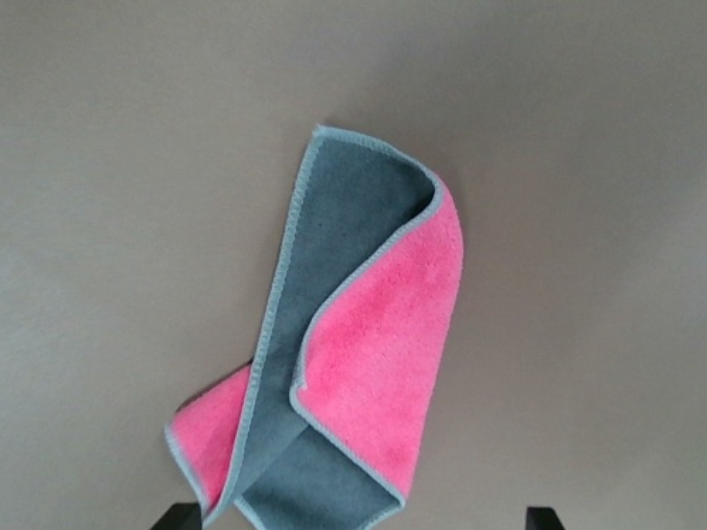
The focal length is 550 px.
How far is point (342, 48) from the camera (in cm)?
28.5
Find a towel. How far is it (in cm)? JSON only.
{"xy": [306, 438], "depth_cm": 34.2}
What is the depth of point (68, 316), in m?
0.282
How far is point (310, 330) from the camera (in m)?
0.303
